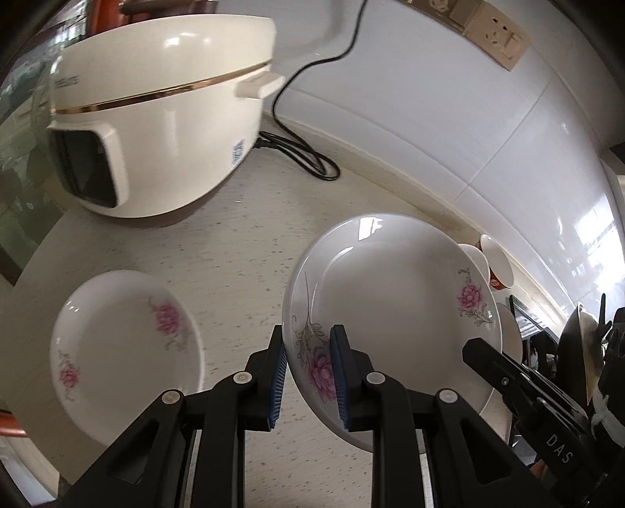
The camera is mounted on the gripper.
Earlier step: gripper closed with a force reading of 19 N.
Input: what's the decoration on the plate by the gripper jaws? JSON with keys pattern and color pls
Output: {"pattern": "flowers", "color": "pink"}
Input: I'm wondering how far the surface at (121, 376) is from the surface at (337, 247). Use a full sentence.
Output: Between the surface at (337, 247) and the surface at (121, 376), the distance is 8.5 inches.
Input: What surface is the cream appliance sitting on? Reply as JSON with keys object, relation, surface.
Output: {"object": "cream appliance", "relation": "on", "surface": "speckled countertop"}
Input: I'm checking: the cream rice cooker at (156, 129) further than 4 inches from the camera?
Output: Yes.
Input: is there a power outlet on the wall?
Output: Yes, at the top
Input: How much further away from here is the surface at (337, 247) than the surface at (432, 400)? Use a full sentence.
Output: Relative to the camera, the surface at (337, 247) is deeper than the surface at (432, 400) by 3.2 inches.
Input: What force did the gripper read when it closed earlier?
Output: 19 N
Input: How far does the surface at (374, 421) sit from the cream rice cooker at (156, 129)? Use a full sentence.
Output: The distance of the cream rice cooker at (156, 129) from the surface at (374, 421) is about 8.7 inches.
